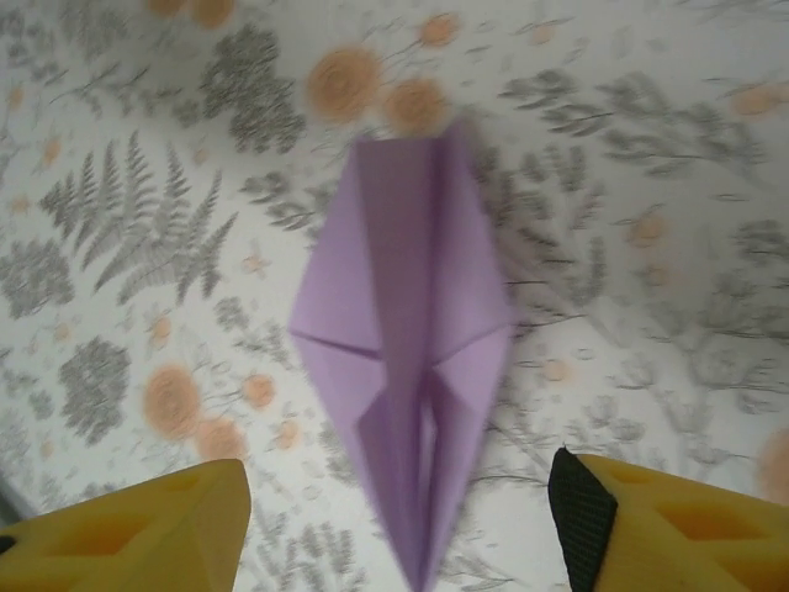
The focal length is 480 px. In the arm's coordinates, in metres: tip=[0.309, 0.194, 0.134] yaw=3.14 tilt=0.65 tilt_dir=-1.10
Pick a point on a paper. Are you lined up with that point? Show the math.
Paper: at (401, 323)
Where the gripper would land if lowered vertically: (491, 412)
Offset right in the image ≈ -0.032 m
Offset up in the image ≈ 0.038 m
Image right, in the arm's axes = (cos(yaw), sin(yaw)) = (cos(3.14), sin(3.14)) = (-1.000, 0.002)
Image up, in the arm's axes = (-sin(yaw), cos(yaw)) = (-0.002, -1.000)
Move = offset right * image right + offset up * image up = -0.032 * (-1.000, 0.002) + 0.038 * (-0.002, -1.000) = (0.032, -0.038) m
Goal = tip + move = (0.309, 0.194) + (0.032, -0.038) = (0.341, 0.156) m
Length of the move = sqrt(0.032^2 + (-0.038)^2) = 0.050 m
Lined up (within 0.02 m)? 0.050 >= 0.02, so no
